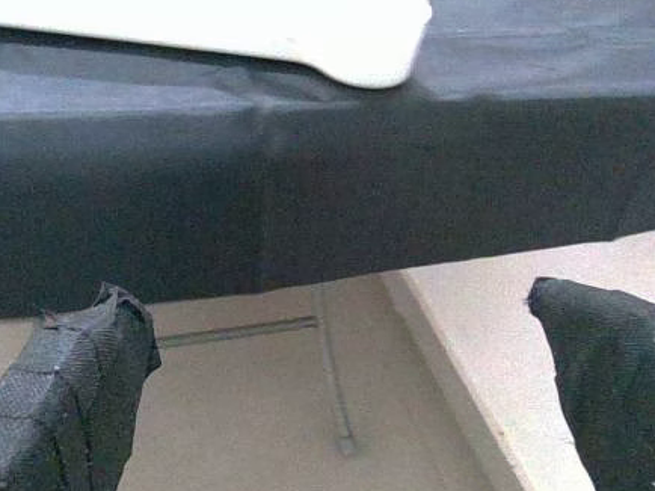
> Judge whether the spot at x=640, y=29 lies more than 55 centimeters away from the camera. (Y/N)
N
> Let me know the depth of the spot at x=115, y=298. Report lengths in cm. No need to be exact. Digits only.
9
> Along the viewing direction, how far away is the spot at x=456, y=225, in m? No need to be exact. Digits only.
0.36
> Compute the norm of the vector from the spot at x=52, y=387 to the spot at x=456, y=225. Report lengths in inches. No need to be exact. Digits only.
12
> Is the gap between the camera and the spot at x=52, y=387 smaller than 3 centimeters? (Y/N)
N
